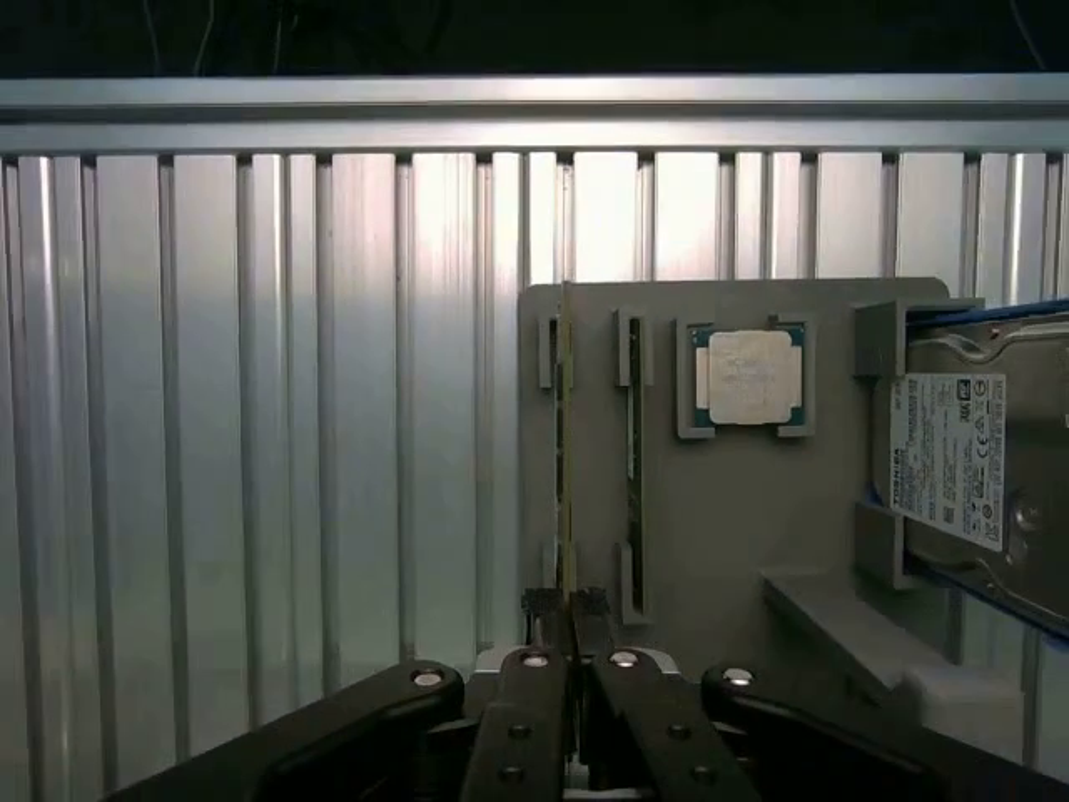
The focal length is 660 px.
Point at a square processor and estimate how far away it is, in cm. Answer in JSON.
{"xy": [747, 376], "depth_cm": 30.2}
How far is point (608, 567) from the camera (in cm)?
31.9
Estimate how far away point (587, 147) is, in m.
0.320
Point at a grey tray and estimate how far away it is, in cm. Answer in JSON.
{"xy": [702, 553], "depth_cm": 31.9}
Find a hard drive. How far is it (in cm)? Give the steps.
Pixel: (961, 460)
Edges: (970, 313), (970, 590)
Span in the image = 590 - 313 = 277 px
Real span: about 10.3 cm
Distance = focal length * real span / span in the image = 660 * 10.3 / 277 = 24.5 cm
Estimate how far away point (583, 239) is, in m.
0.322
